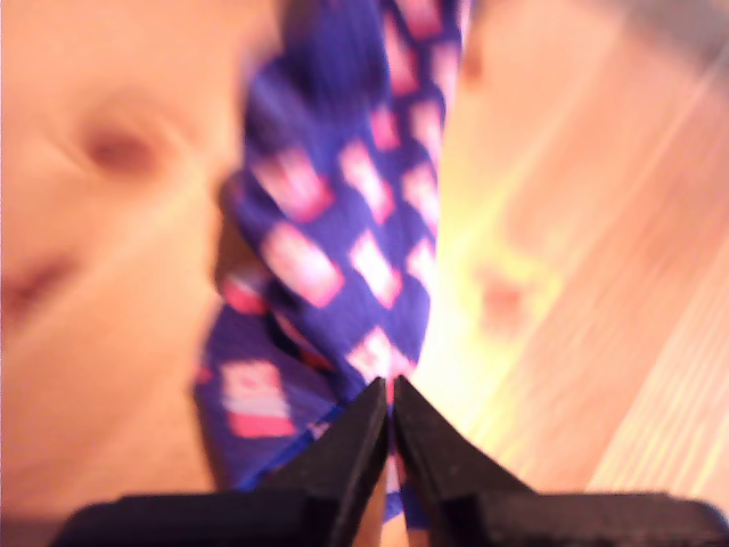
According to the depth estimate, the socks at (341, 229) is 17 centimeters from the camera.
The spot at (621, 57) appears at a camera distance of 25 centimeters.
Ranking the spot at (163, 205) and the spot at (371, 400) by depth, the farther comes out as the spot at (163, 205).
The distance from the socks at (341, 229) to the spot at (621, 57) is 17 centimeters.
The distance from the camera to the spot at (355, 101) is 19 centimeters.
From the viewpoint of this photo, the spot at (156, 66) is 20 centimeters away.
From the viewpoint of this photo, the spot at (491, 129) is 22 centimeters away.
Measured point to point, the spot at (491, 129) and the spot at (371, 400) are 15 centimeters apart.
